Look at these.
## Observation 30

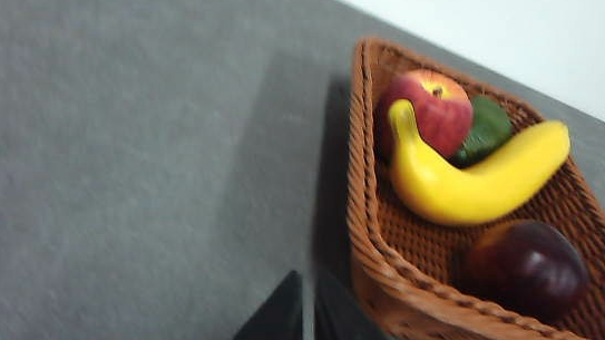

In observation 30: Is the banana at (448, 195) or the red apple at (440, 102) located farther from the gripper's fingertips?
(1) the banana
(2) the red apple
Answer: (2) the red apple
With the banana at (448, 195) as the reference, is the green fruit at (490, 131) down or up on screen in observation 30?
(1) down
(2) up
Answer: (2) up
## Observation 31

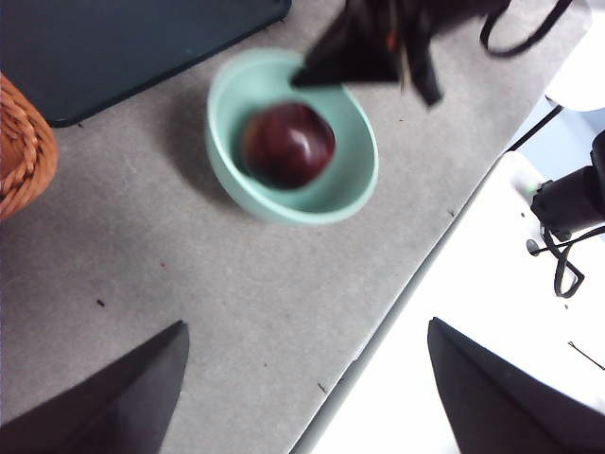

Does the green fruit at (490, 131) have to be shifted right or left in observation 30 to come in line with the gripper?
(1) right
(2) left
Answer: (2) left
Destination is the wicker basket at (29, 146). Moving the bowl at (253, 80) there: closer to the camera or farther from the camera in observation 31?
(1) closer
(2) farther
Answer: (1) closer
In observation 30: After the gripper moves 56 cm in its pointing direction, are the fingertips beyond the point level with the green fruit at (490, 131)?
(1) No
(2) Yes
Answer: (2) Yes
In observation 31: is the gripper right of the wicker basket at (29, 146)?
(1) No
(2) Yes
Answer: (2) Yes
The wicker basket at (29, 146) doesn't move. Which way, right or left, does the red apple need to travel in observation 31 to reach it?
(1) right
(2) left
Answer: (2) left
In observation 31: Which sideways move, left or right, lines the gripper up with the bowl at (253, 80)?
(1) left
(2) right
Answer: (1) left
